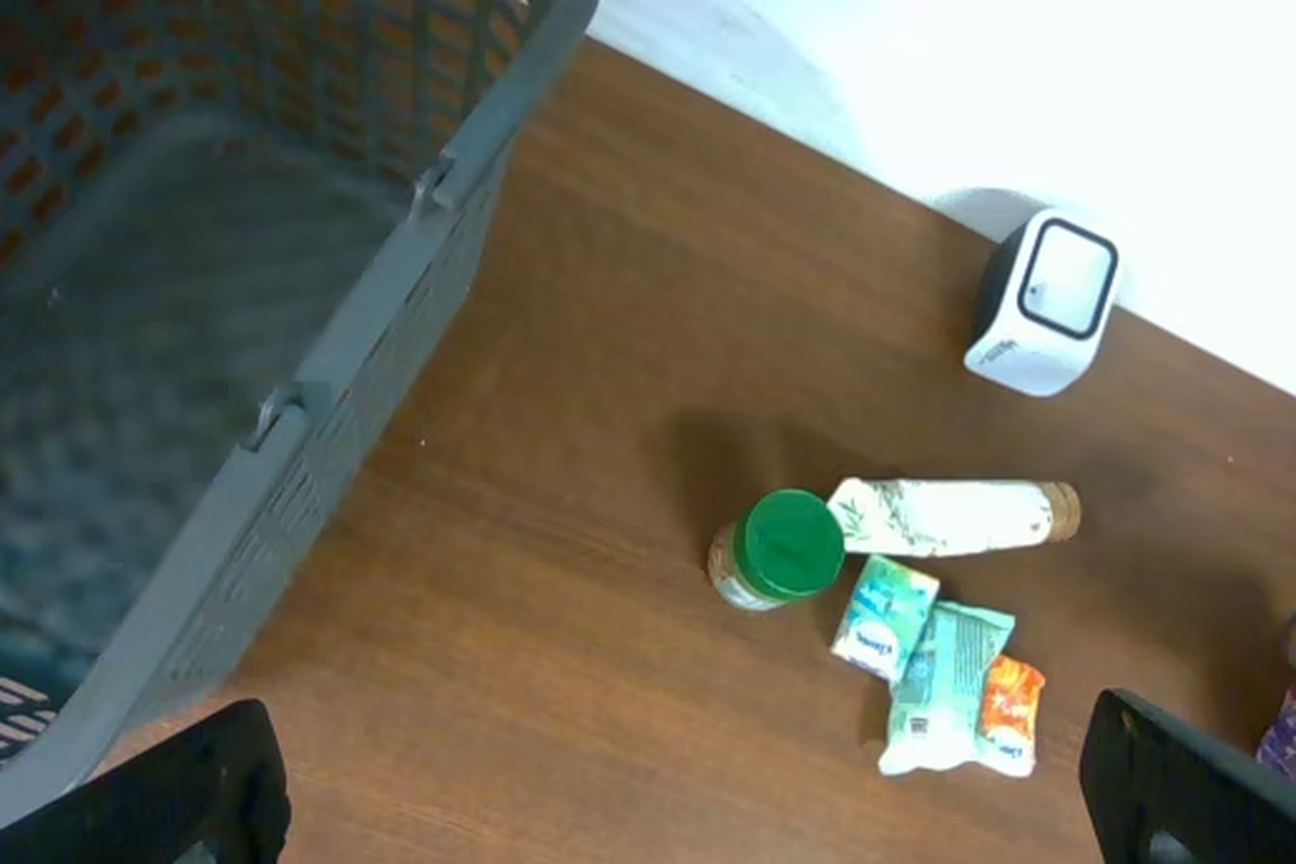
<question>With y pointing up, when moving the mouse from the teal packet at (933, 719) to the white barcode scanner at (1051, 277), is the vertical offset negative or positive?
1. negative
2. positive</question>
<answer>2. positive</answer>
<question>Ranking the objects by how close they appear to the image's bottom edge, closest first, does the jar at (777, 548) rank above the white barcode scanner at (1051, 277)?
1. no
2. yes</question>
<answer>2. yes</answer>
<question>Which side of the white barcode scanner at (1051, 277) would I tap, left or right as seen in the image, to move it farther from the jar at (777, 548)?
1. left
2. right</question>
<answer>1. left</answer>
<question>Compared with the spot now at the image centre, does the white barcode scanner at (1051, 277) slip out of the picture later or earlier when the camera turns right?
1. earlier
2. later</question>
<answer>2. later</answer>
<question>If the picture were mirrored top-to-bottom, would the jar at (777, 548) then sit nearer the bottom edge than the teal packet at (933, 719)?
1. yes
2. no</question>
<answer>1. yes</answer>
